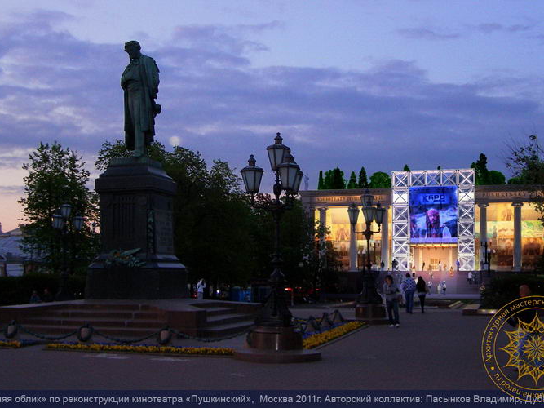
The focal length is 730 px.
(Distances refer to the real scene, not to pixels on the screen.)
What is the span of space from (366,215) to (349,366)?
1492 centimetres

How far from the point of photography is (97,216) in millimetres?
49145

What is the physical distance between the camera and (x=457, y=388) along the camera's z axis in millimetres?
11322

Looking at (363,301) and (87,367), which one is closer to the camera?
(87,367)

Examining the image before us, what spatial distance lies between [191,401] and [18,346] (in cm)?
815

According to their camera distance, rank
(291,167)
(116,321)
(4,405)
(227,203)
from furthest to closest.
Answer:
(227,203) > (116,321) > (291,167) > (4,405)

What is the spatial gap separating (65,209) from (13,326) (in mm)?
14095

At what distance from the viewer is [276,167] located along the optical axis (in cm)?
1631

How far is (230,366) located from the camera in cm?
1371

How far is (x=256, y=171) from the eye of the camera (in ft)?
55.3

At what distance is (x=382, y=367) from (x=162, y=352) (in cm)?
481

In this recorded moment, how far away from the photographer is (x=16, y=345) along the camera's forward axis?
16.5 metres

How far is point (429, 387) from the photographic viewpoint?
37.2 feet

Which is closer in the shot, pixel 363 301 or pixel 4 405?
pixel 4 405

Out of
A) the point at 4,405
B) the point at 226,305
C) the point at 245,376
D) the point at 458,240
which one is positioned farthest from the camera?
the point at 458,240

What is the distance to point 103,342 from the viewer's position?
1744 cm

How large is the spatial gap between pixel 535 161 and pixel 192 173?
68.5 ft

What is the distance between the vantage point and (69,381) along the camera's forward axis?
11641 millimetres

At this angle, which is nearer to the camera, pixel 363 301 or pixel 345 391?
pixel 345 391

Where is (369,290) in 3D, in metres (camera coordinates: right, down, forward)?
(3.73, 3.32, 27.86)

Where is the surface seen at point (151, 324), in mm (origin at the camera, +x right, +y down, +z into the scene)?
(-3140, 3130, 18762)

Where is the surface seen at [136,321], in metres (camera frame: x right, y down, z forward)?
(-3.56, 3.08, 18.93)

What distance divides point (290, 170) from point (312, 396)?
6575 millimetres
